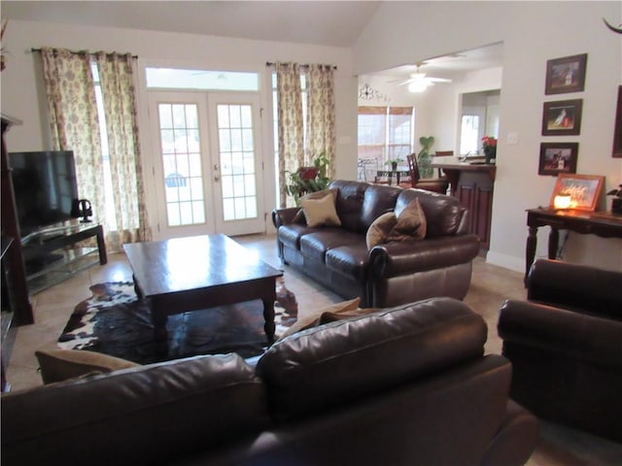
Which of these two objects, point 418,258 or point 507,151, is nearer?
point 418,258

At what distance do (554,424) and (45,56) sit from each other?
5.77m

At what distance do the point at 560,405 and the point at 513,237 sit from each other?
2.83 meters

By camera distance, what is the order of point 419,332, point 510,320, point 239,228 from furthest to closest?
1. point 239,228
2. point 510,320
3. point 419,332

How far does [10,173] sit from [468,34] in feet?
14.8

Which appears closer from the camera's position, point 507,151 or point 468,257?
point 468,257

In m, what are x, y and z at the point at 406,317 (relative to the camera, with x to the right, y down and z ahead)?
(0.27, 0.24, 1.21)

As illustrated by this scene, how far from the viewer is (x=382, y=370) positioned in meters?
1.10

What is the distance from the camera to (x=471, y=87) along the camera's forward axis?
9.52m

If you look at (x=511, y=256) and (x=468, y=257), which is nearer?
(x=468, y=257)

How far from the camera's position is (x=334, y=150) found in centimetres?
685

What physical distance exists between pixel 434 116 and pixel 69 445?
426 inches

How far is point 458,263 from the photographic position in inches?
137

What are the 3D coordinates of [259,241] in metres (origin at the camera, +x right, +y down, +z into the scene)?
(-0.73, 0.12, 6.14)

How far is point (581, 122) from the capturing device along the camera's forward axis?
379 cm

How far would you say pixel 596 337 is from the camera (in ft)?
5.73

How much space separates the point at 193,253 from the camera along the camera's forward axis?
3.53m

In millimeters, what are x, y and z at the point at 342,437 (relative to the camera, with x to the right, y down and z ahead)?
(73, 475, 1013)

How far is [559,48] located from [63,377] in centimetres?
443

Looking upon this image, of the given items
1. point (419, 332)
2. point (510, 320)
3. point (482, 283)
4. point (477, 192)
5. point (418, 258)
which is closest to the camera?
point (419, 332)

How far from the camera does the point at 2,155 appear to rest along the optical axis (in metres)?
3.13

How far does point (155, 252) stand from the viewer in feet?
11.8

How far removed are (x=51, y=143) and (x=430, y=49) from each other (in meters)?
4.64
